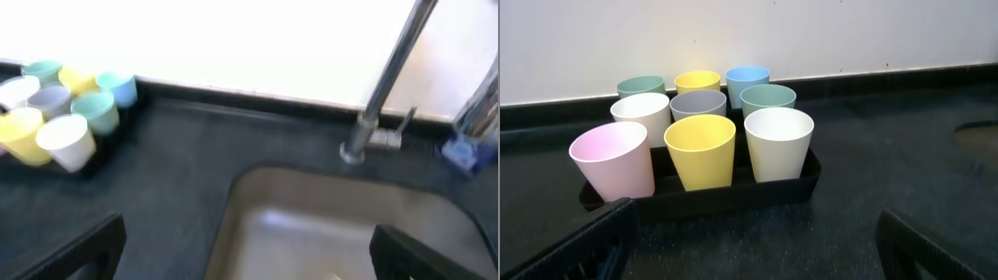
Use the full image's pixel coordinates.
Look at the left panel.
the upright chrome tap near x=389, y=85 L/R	right
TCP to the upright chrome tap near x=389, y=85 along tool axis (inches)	13
